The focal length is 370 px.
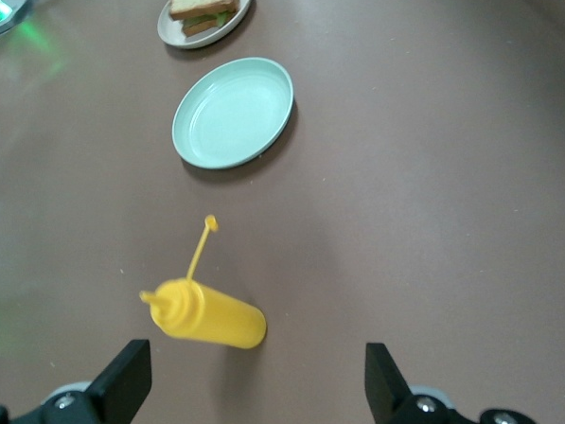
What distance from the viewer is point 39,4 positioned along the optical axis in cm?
102.0

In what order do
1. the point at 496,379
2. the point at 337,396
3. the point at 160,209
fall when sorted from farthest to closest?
the point at 160,209 > the point at 337,396 > the point at 496,379

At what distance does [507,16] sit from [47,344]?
2.512 ft

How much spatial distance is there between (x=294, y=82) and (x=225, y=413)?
1.476ft

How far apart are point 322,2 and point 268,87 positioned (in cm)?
19.1

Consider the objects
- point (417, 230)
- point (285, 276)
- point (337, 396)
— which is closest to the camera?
point (337, 396)

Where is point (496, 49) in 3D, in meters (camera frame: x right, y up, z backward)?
(0.269, 0.204, -0.456)

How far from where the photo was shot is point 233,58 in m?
0.630

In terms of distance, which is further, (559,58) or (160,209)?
(160,209)

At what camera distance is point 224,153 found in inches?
21.00

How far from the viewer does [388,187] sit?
430mm

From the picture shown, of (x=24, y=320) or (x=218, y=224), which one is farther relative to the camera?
(x=24, y=320)

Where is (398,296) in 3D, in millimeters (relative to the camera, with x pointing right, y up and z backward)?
(120, -88, -376)

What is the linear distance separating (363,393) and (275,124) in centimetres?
35.6

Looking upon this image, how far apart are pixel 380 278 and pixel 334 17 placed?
0.428m

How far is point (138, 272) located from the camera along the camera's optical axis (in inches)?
20.09

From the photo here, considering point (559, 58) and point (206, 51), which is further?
point (206, 51)

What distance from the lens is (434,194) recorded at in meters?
0.406

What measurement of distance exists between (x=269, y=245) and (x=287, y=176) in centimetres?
9.7

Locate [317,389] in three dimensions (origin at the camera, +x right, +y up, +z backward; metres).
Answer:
(0.035, -0.179, -0.366)

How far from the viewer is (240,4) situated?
668 millimetres

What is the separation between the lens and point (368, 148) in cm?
46.2

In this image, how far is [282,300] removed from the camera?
418mm
